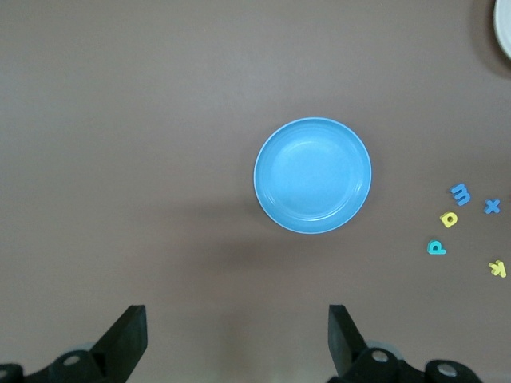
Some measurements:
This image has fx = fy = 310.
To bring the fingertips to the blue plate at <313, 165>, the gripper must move 10.5 centimetres to the right, 8.0 centimetres up and 37.6 centimetres forward.
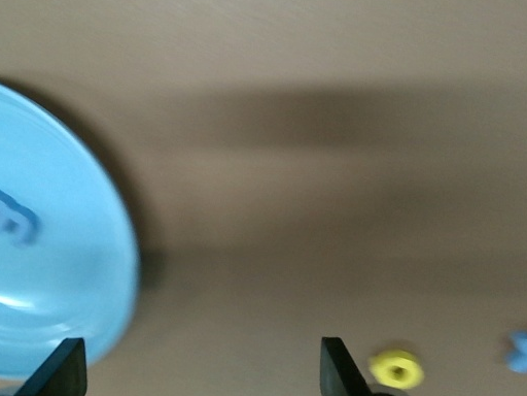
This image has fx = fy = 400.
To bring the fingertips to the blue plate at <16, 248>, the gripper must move 12.3 centimetres to the left, 2.2 centimetres up and 8.6 centimetres forward.
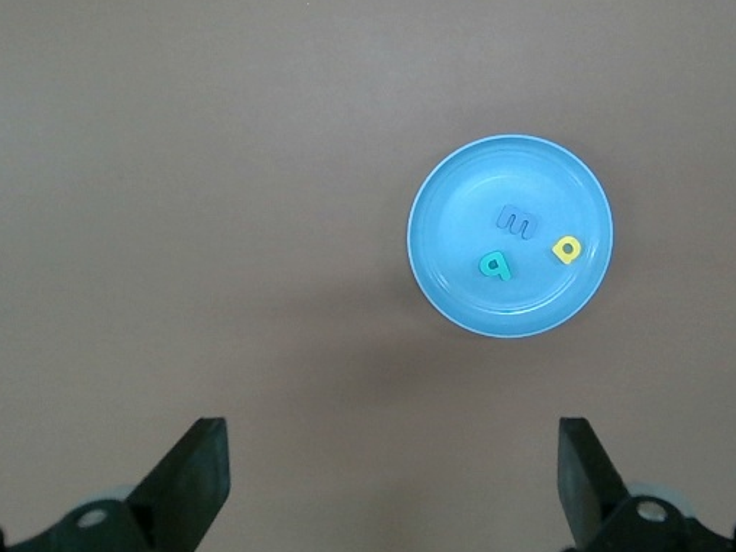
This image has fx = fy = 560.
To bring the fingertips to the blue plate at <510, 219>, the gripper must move 8.9 centimetres to the right, 2.6 centimetres up and 39.4 centimetres forward.
